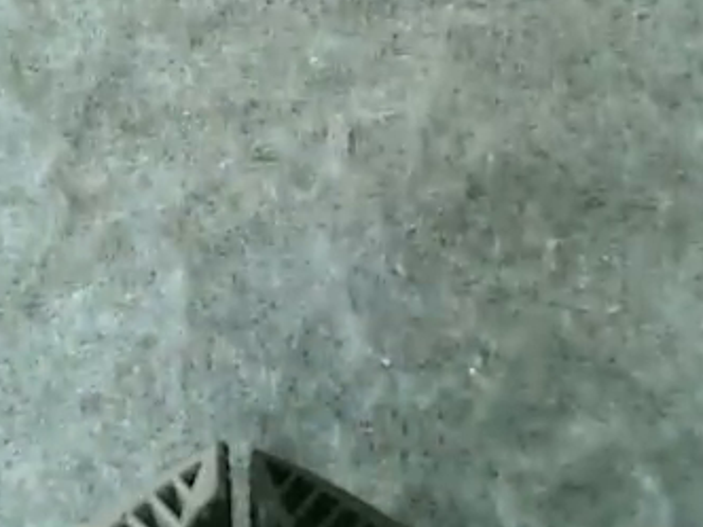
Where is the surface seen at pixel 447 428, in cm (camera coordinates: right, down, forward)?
(1.5, 2.6, 15.1)

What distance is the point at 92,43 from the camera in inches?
6.81

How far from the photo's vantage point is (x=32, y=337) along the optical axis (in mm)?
156

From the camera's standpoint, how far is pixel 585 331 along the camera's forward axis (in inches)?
6.12

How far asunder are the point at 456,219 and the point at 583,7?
0.046m

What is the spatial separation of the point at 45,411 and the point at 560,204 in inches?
3.60

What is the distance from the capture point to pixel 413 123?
167mm

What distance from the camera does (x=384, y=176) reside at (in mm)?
164

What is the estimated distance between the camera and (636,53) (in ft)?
0.561

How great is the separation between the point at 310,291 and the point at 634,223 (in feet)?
0.179

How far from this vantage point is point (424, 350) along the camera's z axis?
155 millimetres

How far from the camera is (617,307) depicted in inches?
6.16

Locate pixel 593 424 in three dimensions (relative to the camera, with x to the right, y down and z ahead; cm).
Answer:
(3.8, 2.5, 15.1)

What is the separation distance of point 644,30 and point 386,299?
0.218 feet

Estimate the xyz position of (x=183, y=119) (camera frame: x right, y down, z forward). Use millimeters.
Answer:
(-30, -25, 168)

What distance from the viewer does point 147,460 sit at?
14.9 centimetres

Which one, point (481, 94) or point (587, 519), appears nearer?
point (587, 519)

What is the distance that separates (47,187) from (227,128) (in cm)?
3.3
